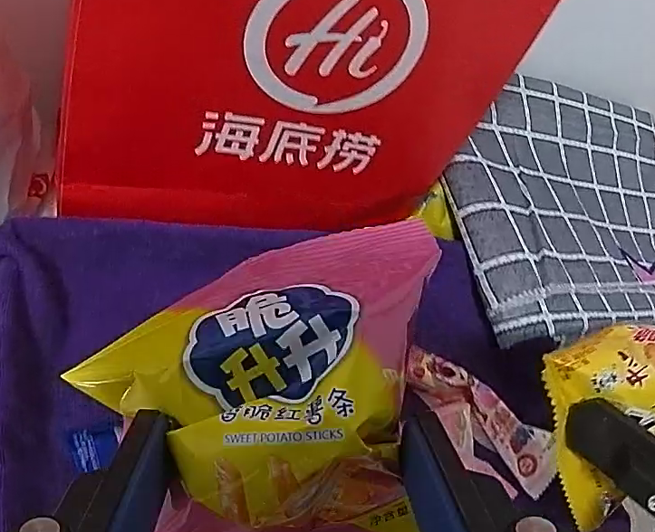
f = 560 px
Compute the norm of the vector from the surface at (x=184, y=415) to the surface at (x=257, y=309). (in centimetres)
2.9 centimeters

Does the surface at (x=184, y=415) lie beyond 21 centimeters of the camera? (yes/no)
no

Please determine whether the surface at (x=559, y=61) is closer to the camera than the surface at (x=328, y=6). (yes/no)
no

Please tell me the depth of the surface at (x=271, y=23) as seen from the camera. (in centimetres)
21.6 centimeters

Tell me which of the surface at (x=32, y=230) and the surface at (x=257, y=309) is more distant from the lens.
the surface at (x=32, y=230)

